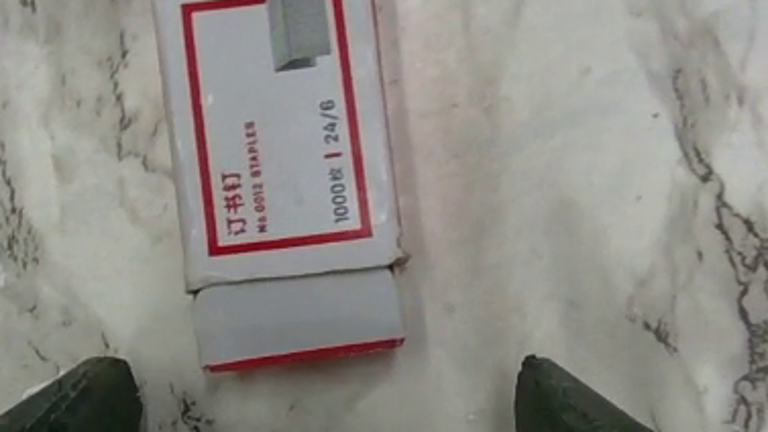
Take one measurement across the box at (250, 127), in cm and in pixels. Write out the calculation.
True span ≈ 3.5 cm
Endpoints: (172, 136), (383, 112)
Span in the image = √((383 - 172)² + (136 - 112)²) = 212 px
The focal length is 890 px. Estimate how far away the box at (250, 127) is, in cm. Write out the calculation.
Distance = focal length × true span / span in the image = 890 × 3.5 / 212 = 14.7 cm
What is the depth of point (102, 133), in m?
0.162
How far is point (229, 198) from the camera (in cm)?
14.5
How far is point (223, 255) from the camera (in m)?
0.145
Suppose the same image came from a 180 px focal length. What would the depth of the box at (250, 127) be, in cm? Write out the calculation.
Distance = focal length × true span / span in the image = 180 × 3.5 / 212 = 3.0 cm
